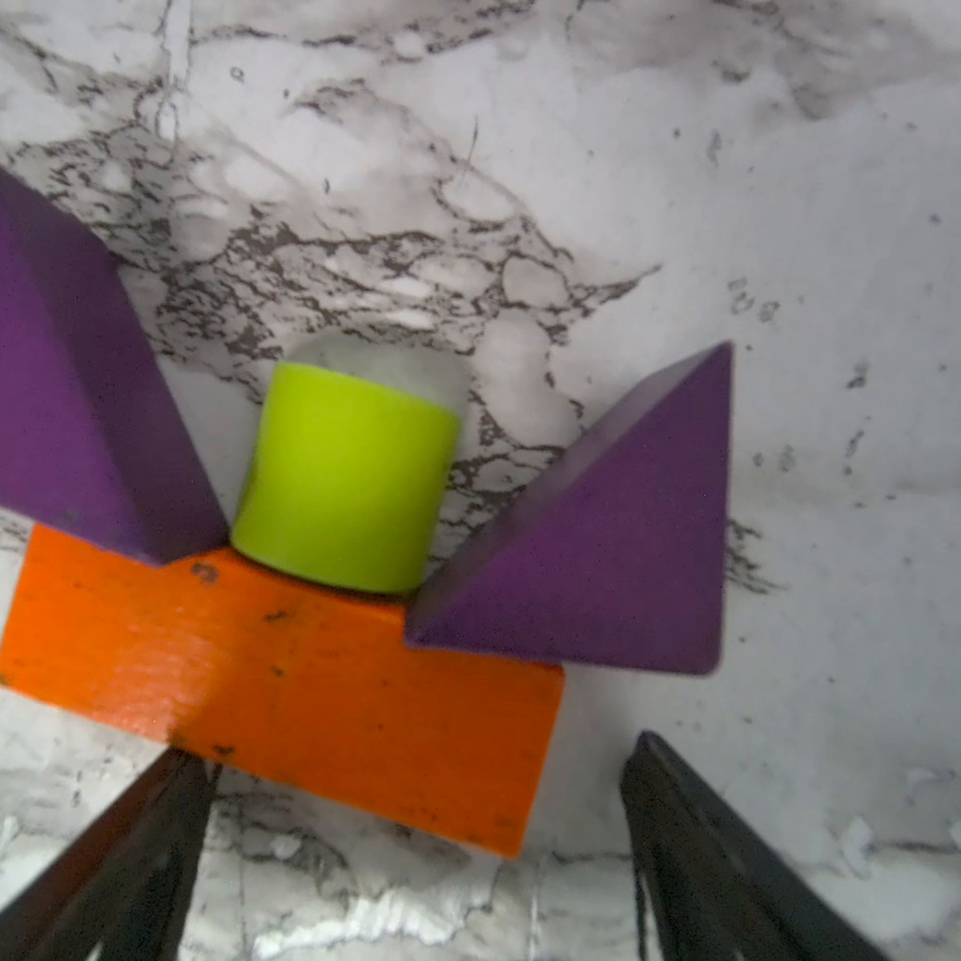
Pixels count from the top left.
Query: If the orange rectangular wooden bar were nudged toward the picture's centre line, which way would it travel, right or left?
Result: Right.
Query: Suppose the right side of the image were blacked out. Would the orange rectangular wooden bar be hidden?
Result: No.
